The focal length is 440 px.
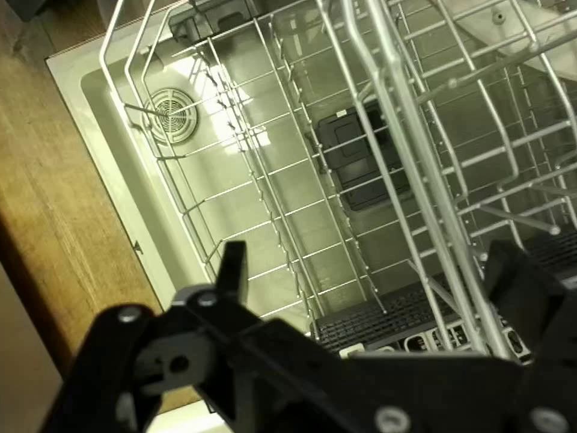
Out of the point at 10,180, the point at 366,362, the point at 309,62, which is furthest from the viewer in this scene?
the point at 10,180

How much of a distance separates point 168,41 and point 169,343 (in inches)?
22.90

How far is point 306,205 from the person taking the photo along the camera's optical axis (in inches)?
26.21

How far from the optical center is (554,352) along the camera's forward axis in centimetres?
8.9

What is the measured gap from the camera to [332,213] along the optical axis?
25.62 inches

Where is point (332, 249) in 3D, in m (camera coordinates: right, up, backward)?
(0.067, -0.050, -0.677)

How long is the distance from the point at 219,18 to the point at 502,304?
0.53 m

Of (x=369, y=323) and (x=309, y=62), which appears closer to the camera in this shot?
(x=369, y=323)

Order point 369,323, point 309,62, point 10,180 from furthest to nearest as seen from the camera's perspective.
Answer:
point 10,180
point 309,62
point 369,323

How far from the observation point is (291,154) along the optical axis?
0.66 m

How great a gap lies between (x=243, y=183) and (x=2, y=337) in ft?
1.57

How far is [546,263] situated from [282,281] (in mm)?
356

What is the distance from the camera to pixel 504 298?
148 mm

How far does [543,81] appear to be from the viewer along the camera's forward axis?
628 millimetres

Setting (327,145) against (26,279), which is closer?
(327,145)

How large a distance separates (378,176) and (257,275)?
238 millimetres

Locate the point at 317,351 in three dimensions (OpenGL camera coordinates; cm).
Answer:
(0.6, -2.7, -8.9)

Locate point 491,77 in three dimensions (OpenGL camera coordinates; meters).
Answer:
(0.289, 0.199, -0.631)

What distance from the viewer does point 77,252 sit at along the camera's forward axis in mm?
867

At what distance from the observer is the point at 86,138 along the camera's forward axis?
64.8 cm

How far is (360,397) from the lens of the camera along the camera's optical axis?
0.07 meters

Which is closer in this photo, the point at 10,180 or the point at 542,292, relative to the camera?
the point at 542,292

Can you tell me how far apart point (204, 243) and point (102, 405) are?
1.985 ft
